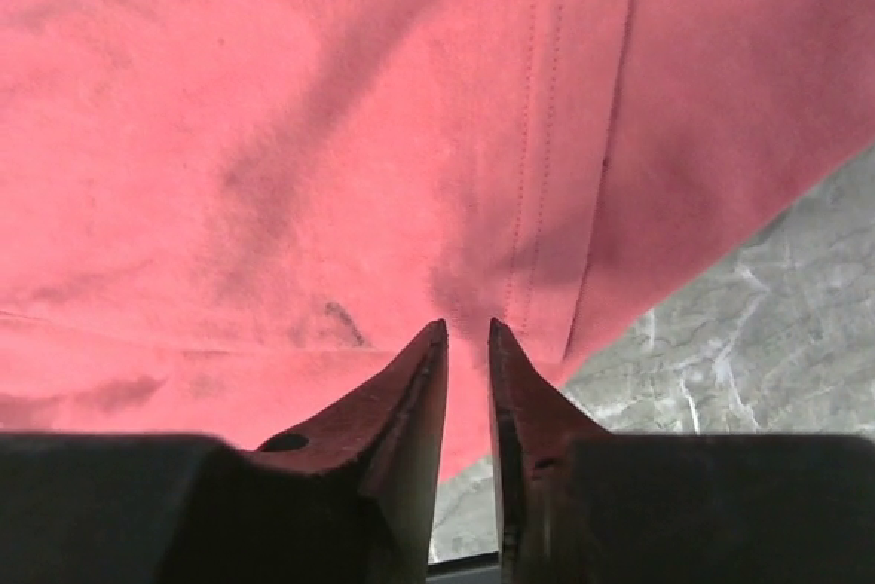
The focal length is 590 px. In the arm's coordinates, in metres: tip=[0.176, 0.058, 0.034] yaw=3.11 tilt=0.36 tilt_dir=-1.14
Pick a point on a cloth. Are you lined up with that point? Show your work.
Cloth: at (302, 134)
Going straight down, the gripper lands at: (482, 287)
Offset right in the picture: about -0.047 m
Offset up in the picture: about 0.044 m
Picture right, in the arm's axes = (cos(yaw), sin(yaw)) = (cos(3.11), sin(3.11)) = (-1.000, 0.032)
Picture up, in the arm's axes = (-sin(yaw), cos(yaw)) = (-0.032, -1.000)
Move = offset right * picture right + offset up * picture up = -0.047 * (-1.000, 0.032) + 0.044 * (-0.032, -1.000) = (0.046, -0.046) m
New position = tip + move = (0.176, 0.058) + (0.046, -0.046) = (0.222, 0.012) m
Length of the move = sqrt(0.046^2 + (-0.046)^2) = 0.065 m
Lined up (within 0.02 m)? 0.065 >= 0.02, so no
